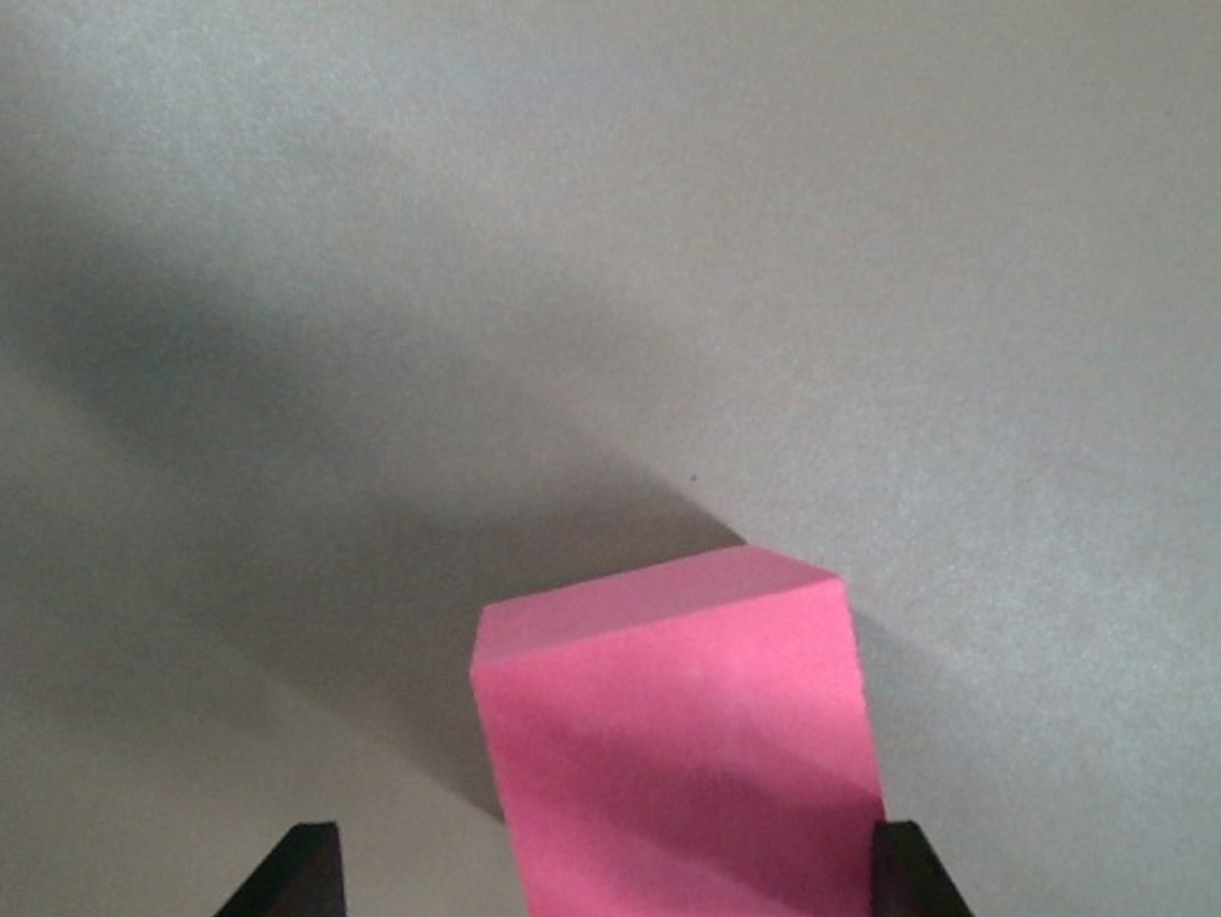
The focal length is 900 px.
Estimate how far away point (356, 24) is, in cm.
19.0
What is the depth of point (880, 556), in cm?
19.8
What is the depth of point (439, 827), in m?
0.202
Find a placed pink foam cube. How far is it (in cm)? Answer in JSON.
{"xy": [674, 709], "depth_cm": 14.1}
